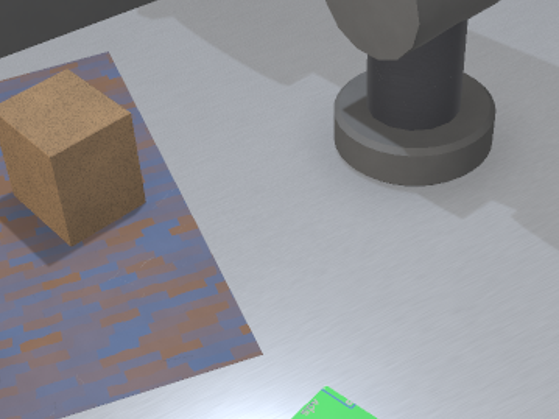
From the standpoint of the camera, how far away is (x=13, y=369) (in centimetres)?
64.0

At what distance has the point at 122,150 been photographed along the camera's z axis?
2.330ft

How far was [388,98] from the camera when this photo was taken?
738mm

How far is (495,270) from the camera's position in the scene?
0.69 m

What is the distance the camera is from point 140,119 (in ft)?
2.73

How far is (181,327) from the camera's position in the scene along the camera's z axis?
663 millimetres
